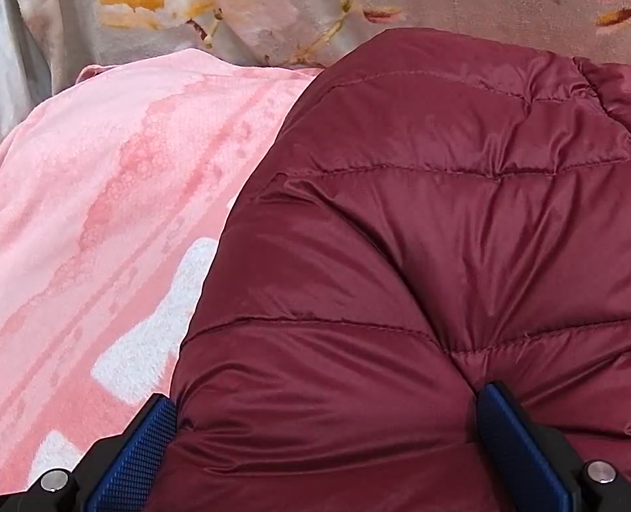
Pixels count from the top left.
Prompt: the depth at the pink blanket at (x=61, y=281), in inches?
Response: 10.5 inches

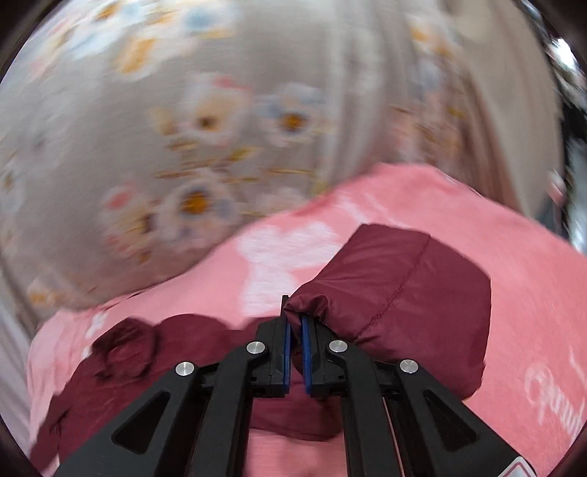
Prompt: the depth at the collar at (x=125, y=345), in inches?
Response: 14.5 inches

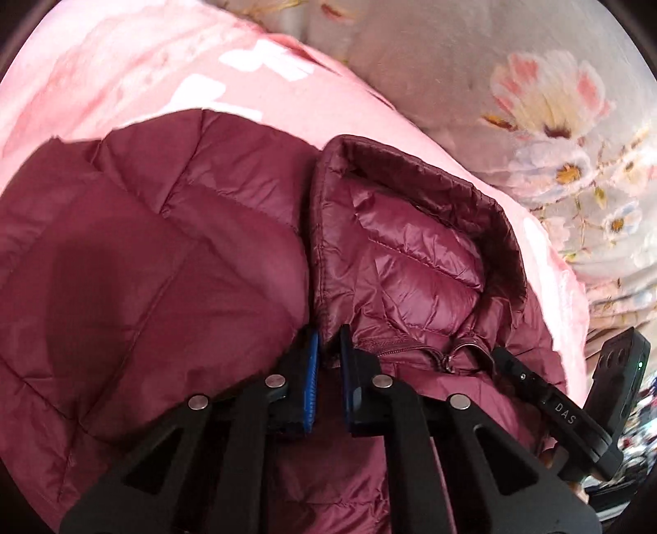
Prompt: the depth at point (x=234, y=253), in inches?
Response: 4.1 inches

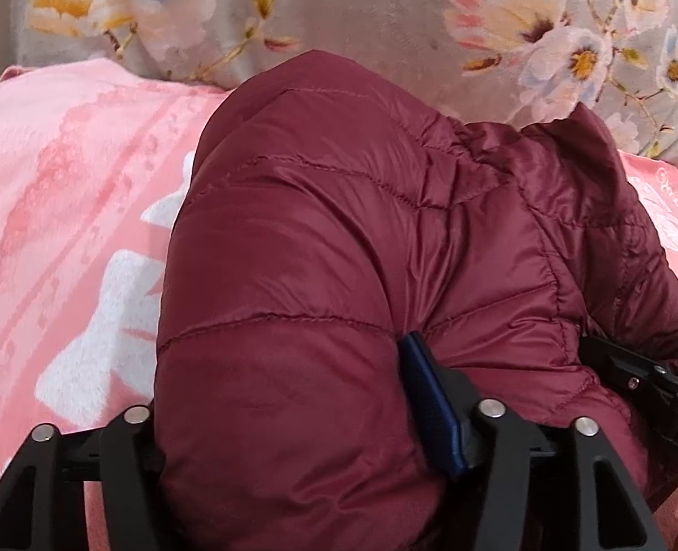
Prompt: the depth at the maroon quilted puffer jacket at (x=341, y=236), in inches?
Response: 4.3 inches

